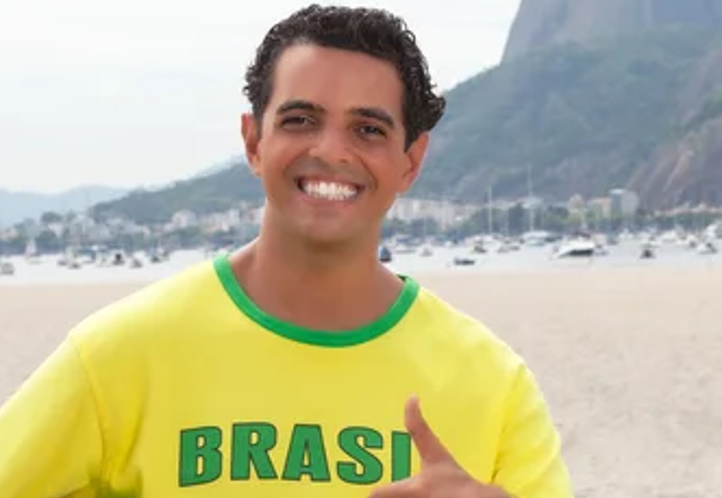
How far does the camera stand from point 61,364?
245 cm

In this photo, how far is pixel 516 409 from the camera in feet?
8.75

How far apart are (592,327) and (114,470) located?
28061mm

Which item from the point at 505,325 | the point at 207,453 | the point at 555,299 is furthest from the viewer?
the point at 555,299

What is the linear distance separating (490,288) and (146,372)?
51.4m

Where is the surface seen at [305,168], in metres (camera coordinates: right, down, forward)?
(-0.09, -0.14, 2.53)

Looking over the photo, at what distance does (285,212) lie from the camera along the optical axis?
2.56m

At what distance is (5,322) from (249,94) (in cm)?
3632

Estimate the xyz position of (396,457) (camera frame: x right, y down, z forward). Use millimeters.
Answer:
(61, 354, 2510)

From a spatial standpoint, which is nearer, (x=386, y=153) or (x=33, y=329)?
(x=386, y=153)

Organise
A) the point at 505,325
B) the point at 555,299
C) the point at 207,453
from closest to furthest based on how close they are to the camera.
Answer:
the point at 207,453 < the point at 505,325 < the point at 555,299

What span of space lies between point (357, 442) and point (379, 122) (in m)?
0.55

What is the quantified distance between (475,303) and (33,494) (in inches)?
1578

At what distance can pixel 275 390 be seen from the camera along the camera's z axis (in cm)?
250

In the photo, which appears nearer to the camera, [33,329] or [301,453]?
[301,453]

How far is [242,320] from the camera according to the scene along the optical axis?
253 centimetres

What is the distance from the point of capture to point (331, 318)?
2578 millimetres

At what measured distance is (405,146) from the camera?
266cm

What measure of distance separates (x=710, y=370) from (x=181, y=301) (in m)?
19.1

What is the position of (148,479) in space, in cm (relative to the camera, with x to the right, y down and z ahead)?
(-36, 39, 250)

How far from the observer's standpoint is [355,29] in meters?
2.52

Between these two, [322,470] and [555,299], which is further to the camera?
[555,299]

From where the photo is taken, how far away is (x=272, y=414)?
2490 millimetres
